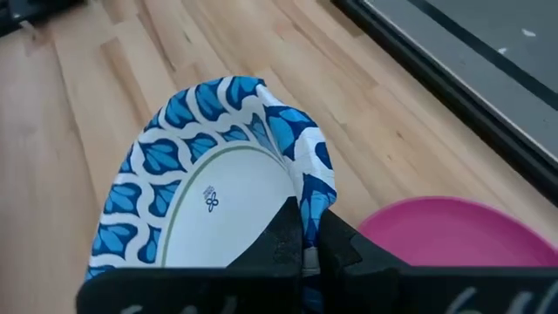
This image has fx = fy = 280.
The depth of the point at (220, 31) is 41 centimetres.
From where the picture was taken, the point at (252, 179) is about 16 centimetres away.
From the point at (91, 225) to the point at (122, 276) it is 33 centimetres.
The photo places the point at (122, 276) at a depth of 3 centimetres.
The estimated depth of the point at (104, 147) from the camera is 35 centimetres.
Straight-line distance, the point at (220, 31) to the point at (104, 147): 22 centimetres.
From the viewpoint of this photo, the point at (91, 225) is 30 centimetres away.
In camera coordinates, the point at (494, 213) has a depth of 24 centimetres.
